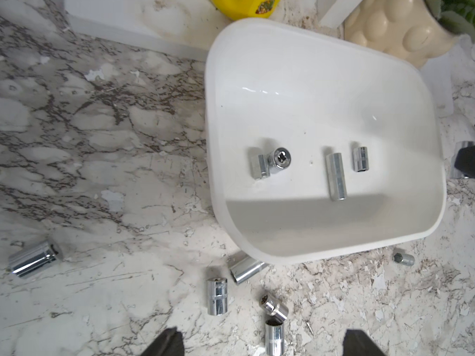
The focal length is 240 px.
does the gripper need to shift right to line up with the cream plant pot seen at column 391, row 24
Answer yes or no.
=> yes
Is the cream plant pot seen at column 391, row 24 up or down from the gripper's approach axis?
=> up
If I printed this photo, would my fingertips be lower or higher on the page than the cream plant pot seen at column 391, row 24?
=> lower
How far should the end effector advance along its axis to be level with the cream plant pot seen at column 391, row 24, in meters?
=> 0.209 m
